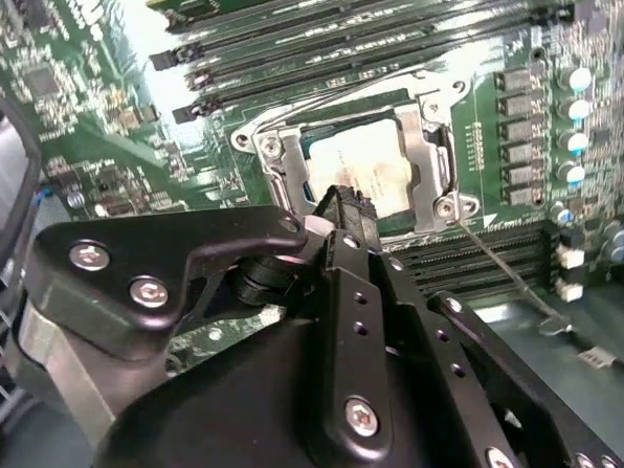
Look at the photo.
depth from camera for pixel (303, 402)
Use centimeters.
6.8cm.
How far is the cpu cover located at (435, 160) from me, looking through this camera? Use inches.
6.7in.
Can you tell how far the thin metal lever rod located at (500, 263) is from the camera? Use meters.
0.207m.
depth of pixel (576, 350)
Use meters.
0.191m.
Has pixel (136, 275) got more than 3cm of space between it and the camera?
Yep.
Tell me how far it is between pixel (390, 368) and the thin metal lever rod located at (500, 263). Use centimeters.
14.4cm.
